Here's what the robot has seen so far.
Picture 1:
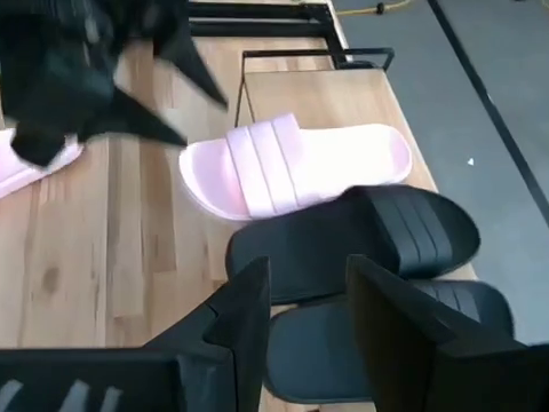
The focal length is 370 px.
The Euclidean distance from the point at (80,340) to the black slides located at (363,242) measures 34.7 cm.
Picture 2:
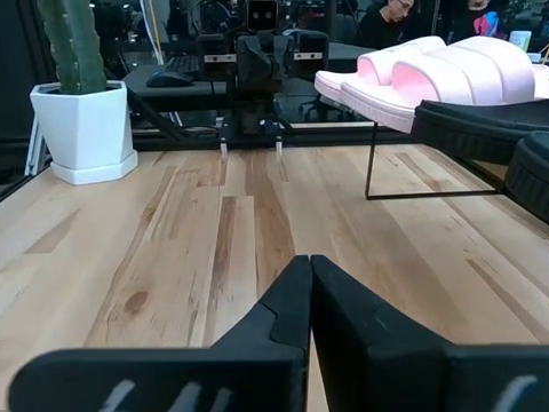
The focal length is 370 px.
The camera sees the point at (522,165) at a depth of 17.5 cm.
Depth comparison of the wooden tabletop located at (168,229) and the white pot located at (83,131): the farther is the white pot.
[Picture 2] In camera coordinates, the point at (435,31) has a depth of 355.1 cm.
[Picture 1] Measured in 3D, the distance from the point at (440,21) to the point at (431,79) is 58.2 cm.
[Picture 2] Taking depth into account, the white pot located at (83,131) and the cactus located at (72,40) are 12.7 cm apart.
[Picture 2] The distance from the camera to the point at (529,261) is 38.4 cm.
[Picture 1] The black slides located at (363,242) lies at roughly 34.8 cm from the camera.
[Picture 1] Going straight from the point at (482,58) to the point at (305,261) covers 246.4 cm.
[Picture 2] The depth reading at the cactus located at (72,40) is 52.5 cm.
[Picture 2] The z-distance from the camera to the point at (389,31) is 289.1 cm.
